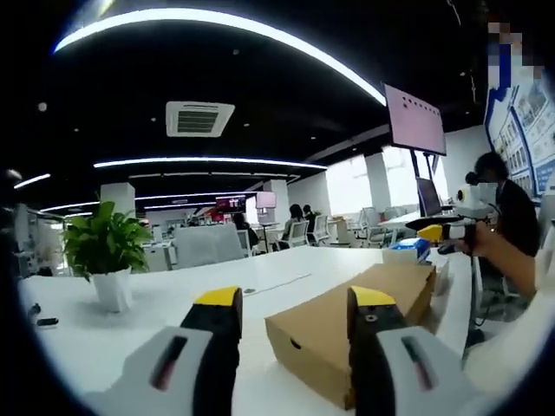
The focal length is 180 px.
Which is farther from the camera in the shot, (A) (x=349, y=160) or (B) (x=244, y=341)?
(A) (x=349, y=160)

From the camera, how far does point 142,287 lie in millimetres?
532

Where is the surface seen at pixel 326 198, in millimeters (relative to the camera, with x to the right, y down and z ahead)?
(1078, -372, 5427)

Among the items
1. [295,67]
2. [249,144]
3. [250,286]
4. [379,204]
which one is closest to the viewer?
[250,286]

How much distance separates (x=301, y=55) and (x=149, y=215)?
5.686m

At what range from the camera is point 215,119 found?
2.226 m

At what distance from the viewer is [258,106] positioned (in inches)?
95.92

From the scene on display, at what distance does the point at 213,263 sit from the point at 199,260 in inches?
3.78

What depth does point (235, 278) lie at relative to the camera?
0.710 meters

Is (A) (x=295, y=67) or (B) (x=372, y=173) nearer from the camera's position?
(A) (x=295, y=67)

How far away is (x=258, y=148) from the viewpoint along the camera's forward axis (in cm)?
400.5

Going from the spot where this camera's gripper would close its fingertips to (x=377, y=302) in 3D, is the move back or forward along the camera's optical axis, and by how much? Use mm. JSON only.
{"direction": "back", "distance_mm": 40}

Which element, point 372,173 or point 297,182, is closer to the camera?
point 372,173

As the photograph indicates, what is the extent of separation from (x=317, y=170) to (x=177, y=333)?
19.112 feet

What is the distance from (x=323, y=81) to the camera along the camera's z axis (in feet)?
6.755

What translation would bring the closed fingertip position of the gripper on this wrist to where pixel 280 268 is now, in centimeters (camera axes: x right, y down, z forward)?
(-4.5, 22.0, 69.6)

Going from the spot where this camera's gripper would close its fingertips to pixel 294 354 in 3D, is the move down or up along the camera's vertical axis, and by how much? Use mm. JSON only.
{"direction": "down", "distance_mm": 121}

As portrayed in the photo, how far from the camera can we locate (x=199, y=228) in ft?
3.748

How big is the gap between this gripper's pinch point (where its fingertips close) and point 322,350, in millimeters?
98

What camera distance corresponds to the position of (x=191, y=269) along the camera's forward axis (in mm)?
877

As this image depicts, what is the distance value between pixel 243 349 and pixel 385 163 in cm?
511.4

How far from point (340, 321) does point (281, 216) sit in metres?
5.325

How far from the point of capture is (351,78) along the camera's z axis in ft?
5.758

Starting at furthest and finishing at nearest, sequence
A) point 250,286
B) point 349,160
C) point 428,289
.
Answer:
point 349,160 > point 250,286 > point 428,289

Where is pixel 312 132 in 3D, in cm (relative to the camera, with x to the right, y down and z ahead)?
(46.7, -167.3, 363.3)

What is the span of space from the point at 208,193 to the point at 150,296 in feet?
18.188

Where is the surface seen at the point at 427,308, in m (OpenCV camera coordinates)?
(0.286, 0.206, 0.257)
